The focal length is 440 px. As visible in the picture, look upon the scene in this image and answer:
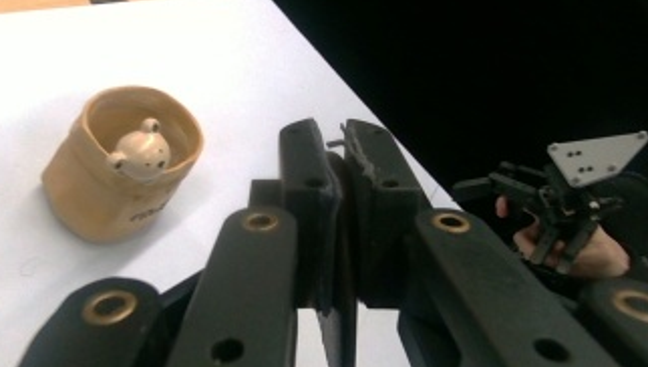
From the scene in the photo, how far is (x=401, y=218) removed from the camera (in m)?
0.088

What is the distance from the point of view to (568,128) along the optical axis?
1.148m

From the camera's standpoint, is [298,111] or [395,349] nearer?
[395,349]

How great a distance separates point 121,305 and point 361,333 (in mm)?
356

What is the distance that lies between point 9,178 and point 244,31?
0.351 meters

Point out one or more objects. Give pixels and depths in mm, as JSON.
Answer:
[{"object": "small tan sack-shaped ceramic cup", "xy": [121, 164], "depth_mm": 221}]

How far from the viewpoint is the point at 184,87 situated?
423 millimetres

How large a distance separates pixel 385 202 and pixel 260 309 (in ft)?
0.120

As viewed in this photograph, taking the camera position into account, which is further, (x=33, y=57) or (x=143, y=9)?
(x=143, y=9)

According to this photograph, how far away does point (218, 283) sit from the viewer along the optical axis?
6.5 centimetres

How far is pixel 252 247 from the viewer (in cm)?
7.4

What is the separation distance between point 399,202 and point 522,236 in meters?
0.400

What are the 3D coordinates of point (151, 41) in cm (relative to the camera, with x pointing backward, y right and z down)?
(-43.0, -17.1, -14.1)

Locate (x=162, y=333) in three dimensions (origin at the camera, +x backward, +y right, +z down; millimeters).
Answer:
(-62, -24, 22)

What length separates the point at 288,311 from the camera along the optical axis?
0.061 m

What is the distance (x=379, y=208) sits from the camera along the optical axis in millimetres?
87

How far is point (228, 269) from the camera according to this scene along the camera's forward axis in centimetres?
6.8

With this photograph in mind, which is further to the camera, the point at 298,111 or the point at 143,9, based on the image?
the point at 298,111
